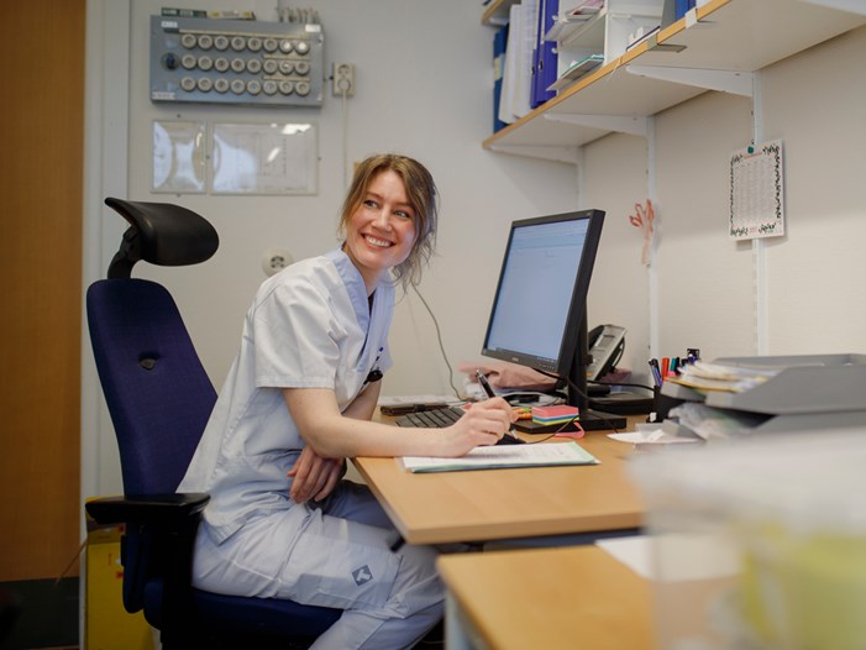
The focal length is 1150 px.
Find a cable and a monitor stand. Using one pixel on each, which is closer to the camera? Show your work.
Cable: pixel (440, 342), depth ≈ 285.9 cm
Monitor stand: pixel (577, 398), depth ≈ 204.4 cm
Compare the depths: 204.4 < 285.9
Closer: monitor stand
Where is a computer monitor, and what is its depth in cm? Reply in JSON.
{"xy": [549, 302], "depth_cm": 205.0}
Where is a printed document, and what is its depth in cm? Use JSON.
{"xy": [503, 459], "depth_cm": 170.3}
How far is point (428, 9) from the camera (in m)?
2.85
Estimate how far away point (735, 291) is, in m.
2.09
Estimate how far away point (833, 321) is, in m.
1.82
